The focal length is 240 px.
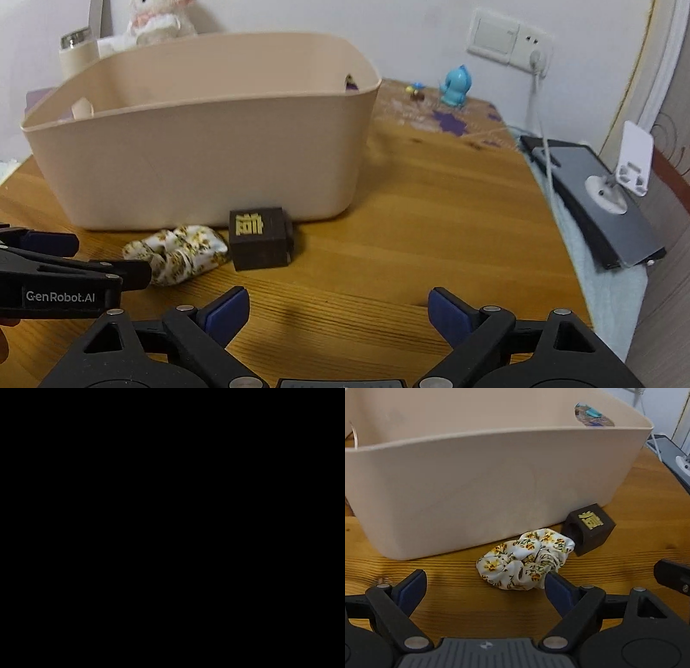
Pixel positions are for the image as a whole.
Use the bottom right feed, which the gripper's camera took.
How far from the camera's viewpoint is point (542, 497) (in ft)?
0.603

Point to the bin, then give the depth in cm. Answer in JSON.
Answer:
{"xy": [480, 488], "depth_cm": 14.4}

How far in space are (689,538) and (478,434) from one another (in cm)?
33.2

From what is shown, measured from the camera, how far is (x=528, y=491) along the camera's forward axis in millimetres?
168

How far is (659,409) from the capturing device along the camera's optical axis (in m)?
0.606

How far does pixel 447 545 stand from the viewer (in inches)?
7.20

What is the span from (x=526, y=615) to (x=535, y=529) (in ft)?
0.267

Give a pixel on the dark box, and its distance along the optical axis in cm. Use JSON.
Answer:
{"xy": [589, 529], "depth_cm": 20.8}

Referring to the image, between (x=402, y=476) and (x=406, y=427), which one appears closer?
(x=402, y=476)

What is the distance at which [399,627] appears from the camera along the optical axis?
2.53 inches

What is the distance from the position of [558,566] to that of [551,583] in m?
0.064

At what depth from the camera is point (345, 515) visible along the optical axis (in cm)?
20.4

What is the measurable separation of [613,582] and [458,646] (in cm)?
19.1

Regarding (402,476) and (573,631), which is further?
(402,476)

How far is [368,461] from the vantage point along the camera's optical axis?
0.312 ft

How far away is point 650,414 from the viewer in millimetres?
621

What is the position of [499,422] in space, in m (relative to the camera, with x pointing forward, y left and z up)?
(0.326, 0.024, 0.157)

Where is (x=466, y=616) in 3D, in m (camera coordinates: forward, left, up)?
(0.168, 0.037, -0.068)
